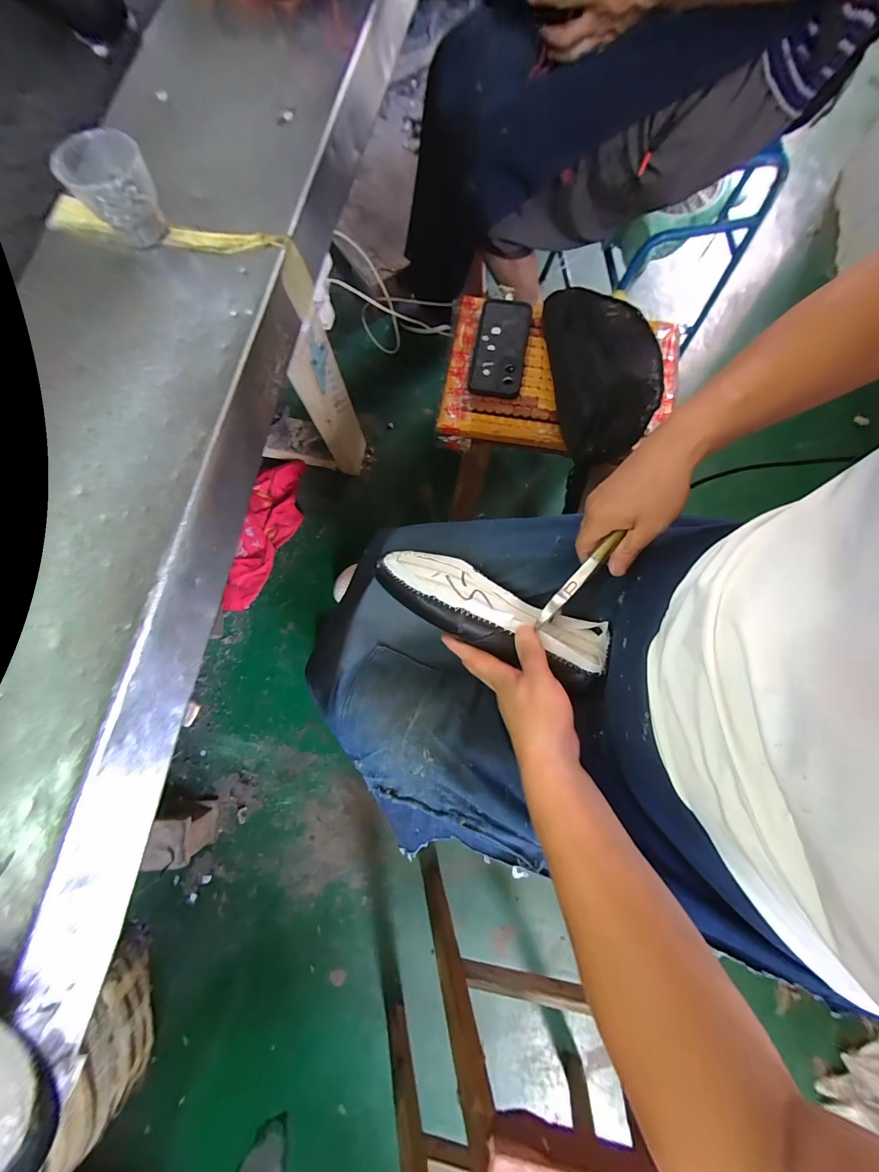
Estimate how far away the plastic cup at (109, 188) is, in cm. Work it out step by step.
Endpoints: (62, 142), (168, 231)
Real size ≈ 11.8 cm
Apparent size = √((168 - 62)² + (231 - 142)²) = 138 px
Focal length ≈ 380 px
Distance = focal length · real size / apparent size = 380 · 11.8 / 138 = 32.5 cm
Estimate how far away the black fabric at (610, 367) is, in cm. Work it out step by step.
Endpoints: (582, 287), (612, 461)
Real size ≈ 26.1 cm
Apparent size = √((612 - 582)² + (461 - 287)²) = 177 px
Distance = focal length · real size / apparent size = 380 · 26.1 / 177 = 56.0 cm
